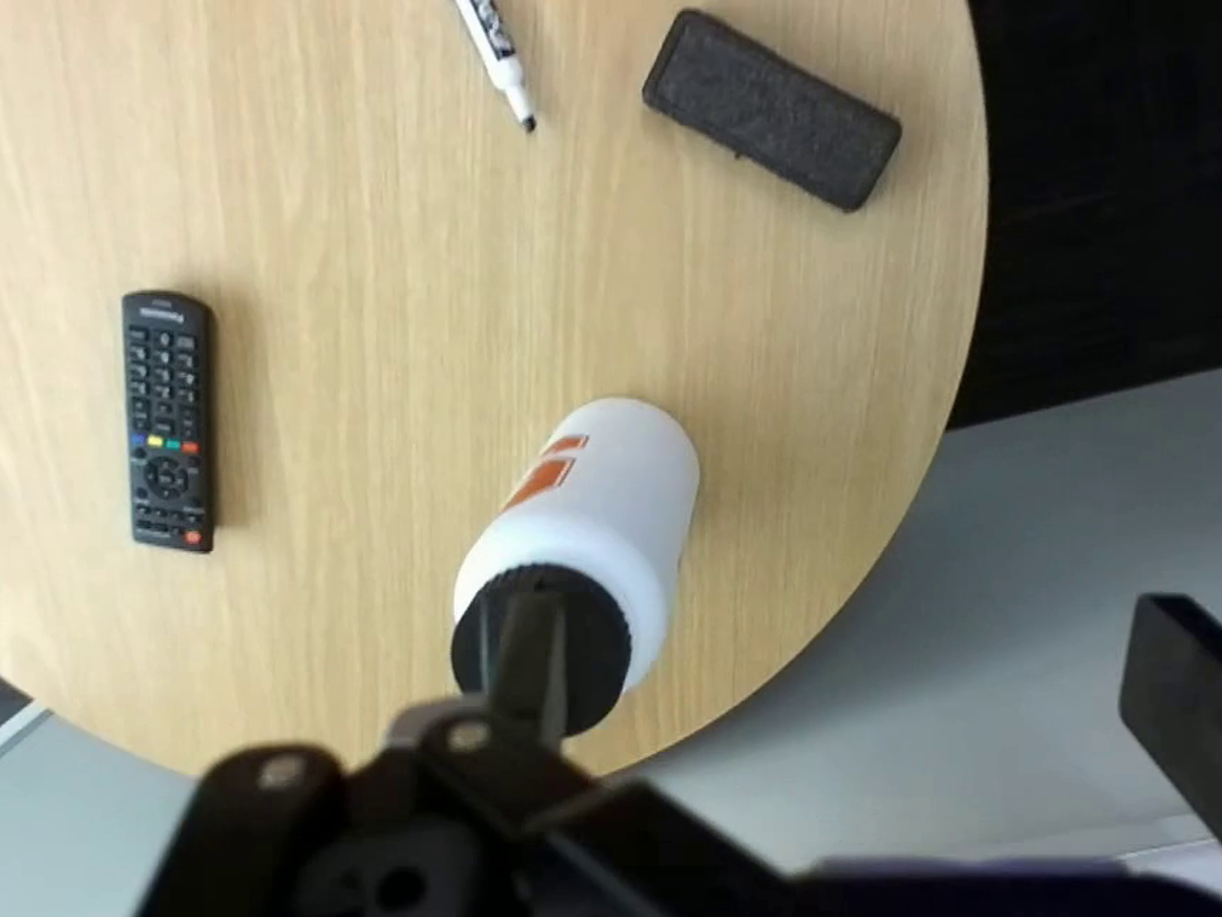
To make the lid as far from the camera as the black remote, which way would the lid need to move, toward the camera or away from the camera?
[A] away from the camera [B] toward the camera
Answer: A
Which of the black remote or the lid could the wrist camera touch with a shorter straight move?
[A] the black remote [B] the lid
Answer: B
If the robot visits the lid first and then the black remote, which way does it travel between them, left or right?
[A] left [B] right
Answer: A
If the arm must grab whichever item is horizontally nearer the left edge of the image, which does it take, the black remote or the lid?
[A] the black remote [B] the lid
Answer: A
